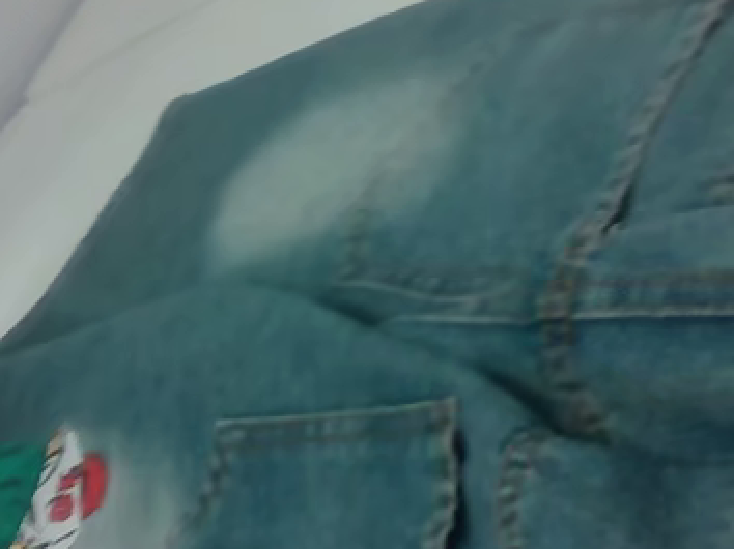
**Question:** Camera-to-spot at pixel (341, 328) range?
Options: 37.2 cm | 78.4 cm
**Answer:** 37.2 cm

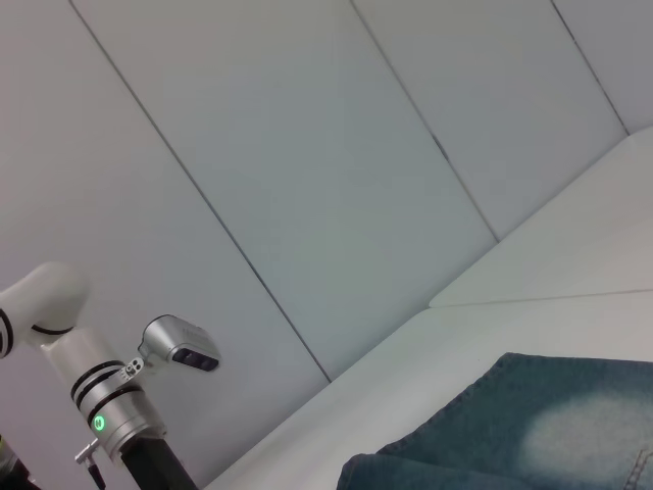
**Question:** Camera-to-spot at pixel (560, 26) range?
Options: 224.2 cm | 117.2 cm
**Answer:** 117.2 cm

